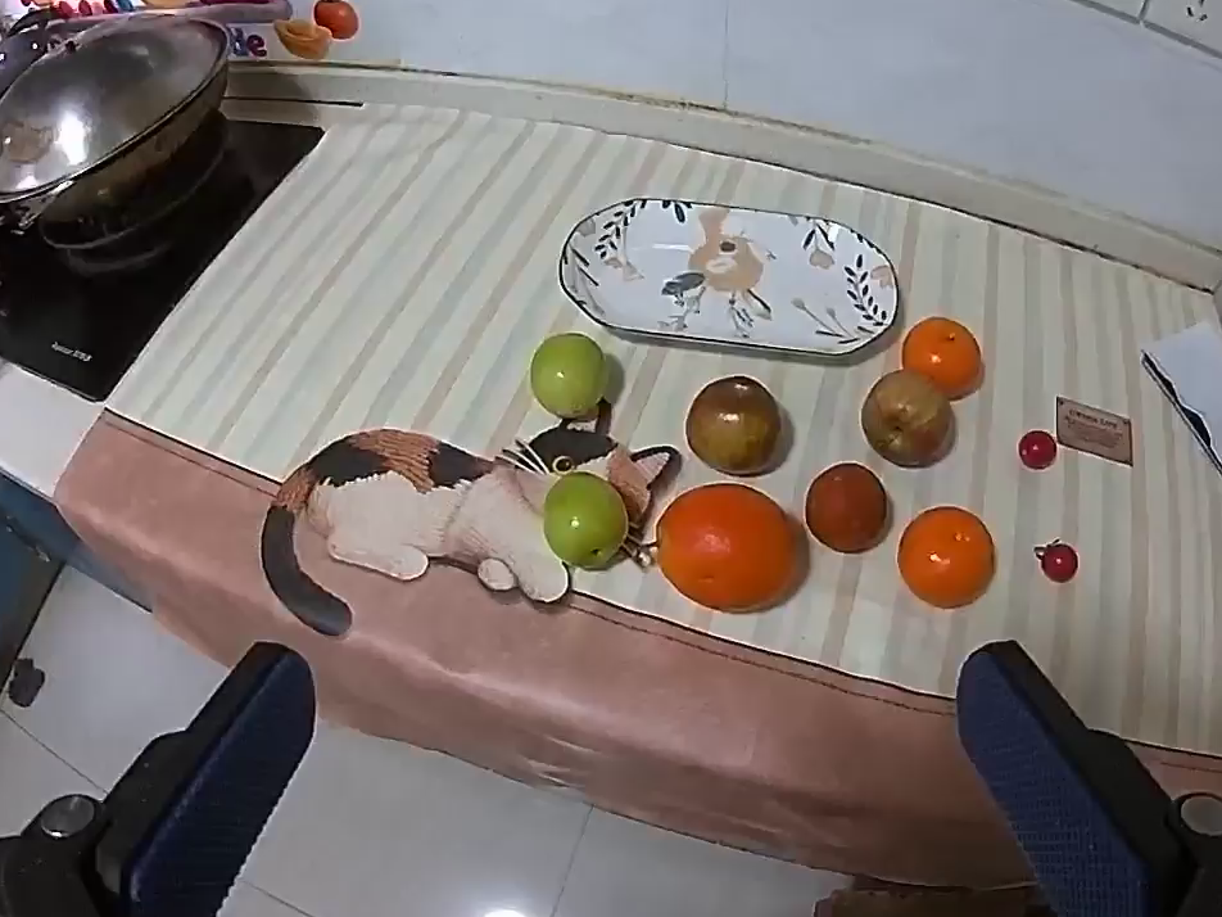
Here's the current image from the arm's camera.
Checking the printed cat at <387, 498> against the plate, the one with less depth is the printed cat.
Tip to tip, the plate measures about 11.1 inches.
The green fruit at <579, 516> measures 2.1 inches across.
